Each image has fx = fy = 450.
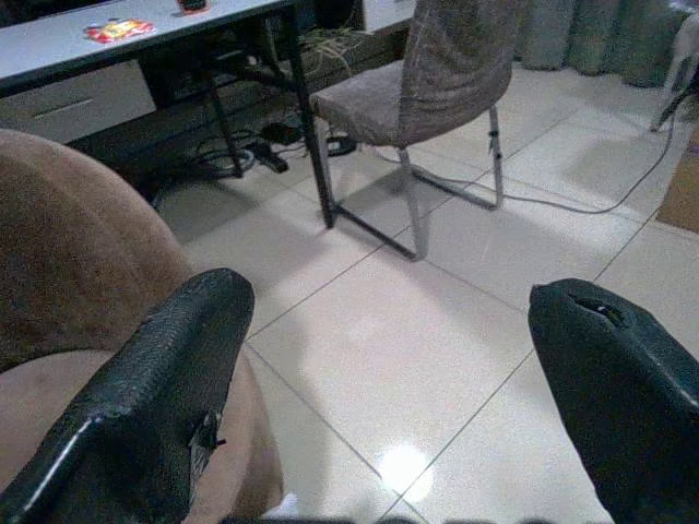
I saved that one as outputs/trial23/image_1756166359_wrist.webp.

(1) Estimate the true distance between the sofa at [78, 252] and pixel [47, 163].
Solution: 13.3 centimeters.
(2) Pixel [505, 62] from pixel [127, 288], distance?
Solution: 98.9 centimeters.
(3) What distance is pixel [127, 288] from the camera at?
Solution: 59.7 centimeters.
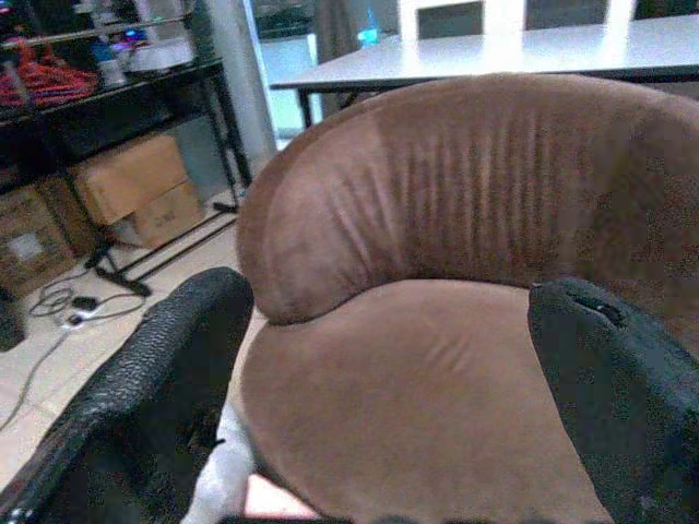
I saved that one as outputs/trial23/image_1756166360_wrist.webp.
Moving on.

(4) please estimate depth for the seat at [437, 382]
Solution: 62.9 centimeters.
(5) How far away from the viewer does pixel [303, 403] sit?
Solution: 64.9 centimeters.
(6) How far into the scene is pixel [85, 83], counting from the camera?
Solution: 141.6 centimeters.
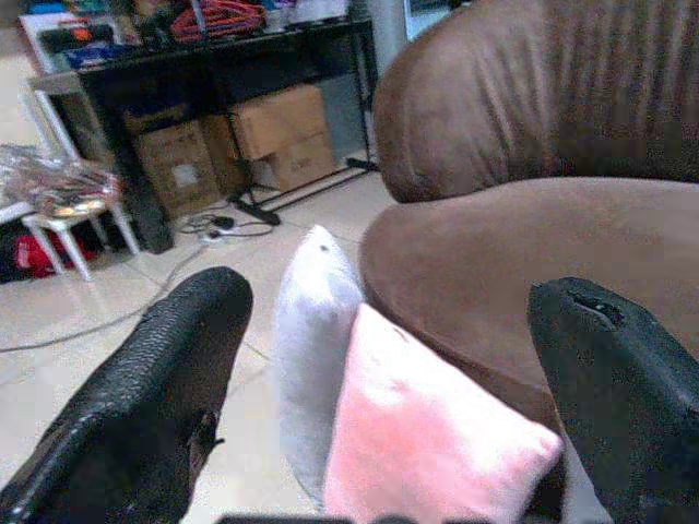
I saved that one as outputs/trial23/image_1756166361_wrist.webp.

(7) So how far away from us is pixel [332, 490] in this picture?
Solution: 57.7 centimeters.
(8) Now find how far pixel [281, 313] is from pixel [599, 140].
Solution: 59.9 centimeters.
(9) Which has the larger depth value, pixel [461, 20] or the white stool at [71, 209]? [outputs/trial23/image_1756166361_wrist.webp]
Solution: The white stool at [71, 209].
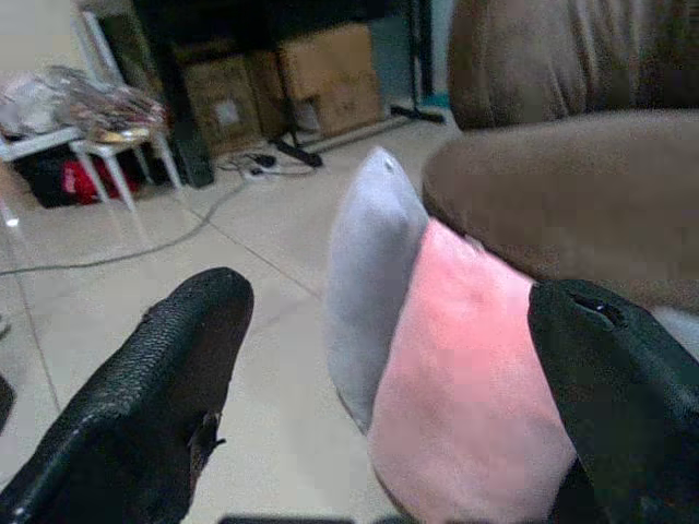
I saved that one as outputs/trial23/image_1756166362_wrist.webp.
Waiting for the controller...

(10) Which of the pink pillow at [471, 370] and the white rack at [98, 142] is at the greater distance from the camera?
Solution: The white rack.
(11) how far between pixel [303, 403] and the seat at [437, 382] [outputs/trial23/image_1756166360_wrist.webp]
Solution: 19.7 centimeters.
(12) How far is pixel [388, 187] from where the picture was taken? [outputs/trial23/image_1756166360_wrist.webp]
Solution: 83.9 centimeters.
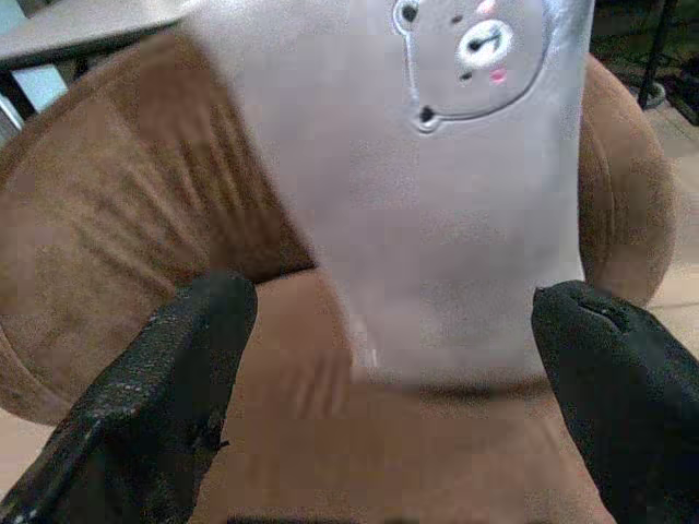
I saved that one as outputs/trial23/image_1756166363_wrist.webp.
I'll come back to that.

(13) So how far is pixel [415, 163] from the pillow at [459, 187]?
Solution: 3.5 centimeters.
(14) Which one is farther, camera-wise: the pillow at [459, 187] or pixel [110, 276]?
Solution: Pixel [110, 276].
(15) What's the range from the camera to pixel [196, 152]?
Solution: 60.2 centimeters.
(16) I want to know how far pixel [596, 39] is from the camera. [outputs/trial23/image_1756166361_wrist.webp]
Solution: 72.1 centimeters.
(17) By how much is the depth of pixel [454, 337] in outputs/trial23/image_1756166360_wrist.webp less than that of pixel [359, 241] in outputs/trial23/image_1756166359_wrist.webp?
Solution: 68.6 centimeters.
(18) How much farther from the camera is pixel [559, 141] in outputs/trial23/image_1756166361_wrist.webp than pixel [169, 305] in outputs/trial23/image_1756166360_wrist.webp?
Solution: 70.1 centimeters.
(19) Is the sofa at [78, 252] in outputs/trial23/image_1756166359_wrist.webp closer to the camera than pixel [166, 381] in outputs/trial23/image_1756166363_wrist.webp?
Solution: No.
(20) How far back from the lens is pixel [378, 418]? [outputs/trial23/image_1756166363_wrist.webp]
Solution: 48.2 centimeters.
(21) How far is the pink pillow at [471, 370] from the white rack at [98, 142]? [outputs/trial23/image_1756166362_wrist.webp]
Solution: 154.9 centimeters.
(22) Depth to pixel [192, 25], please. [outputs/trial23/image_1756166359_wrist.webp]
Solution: 89.2 centimeters.
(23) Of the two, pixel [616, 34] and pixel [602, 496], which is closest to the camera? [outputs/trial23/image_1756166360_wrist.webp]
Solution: Pixel [602, 496].
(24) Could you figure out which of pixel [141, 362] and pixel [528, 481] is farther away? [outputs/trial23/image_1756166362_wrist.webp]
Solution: Pixel [528, 481].
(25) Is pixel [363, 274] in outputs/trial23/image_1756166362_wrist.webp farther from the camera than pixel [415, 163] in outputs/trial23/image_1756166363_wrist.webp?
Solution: Yes.
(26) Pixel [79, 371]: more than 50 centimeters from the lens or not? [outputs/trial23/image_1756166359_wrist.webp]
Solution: Yes.
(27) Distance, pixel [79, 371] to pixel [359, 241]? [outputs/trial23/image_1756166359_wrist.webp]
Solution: 88.0 centimeters.
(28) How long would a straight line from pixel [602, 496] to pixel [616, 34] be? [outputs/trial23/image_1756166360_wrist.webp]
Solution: 133.4 centimeters.
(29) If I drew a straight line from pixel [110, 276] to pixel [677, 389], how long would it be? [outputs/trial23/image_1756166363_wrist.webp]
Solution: 62.1 centimeters.
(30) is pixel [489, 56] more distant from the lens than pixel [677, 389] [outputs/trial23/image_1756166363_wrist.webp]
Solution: Yes.
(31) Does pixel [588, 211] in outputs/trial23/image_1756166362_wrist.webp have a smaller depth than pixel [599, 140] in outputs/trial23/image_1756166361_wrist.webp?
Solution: Yes.
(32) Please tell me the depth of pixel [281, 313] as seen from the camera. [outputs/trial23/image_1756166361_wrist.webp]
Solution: 64.4 centimeters.
